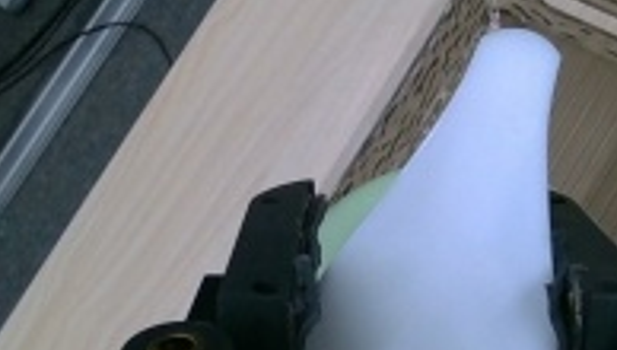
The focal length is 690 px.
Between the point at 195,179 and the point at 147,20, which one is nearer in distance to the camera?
the point at 195,179

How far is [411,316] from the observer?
0.290 ft

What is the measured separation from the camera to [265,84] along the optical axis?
1.700 feet

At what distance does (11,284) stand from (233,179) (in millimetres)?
961

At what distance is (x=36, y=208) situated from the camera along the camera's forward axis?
4.339 ft

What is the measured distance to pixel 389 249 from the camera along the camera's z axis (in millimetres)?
93

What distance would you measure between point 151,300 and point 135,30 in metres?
0.922

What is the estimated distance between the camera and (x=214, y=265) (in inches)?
19.66

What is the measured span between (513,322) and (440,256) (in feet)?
0.042

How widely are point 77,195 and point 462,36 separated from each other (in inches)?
39.83

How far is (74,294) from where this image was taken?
0.531 metres

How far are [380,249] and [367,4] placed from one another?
1.425 feet

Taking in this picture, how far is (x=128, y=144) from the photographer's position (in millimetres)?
545

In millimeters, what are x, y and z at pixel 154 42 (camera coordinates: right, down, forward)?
(-284, -244, 1313)

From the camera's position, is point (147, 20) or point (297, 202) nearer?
point (297, 202)

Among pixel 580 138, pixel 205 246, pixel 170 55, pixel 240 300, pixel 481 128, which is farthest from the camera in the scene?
pixel 170 55

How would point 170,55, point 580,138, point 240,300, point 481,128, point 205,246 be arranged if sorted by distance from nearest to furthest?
point 240,300 → point 481,128 → point 580,138 → point 205,246 → point 170,55

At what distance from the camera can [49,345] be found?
20.80 inches

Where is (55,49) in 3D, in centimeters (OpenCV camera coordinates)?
(-48.8, -24.2, 137.8)

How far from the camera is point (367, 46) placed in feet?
1.636

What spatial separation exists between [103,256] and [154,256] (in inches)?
1.70

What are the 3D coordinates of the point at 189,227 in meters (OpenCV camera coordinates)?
(-0.087, 0.039, 0.513)
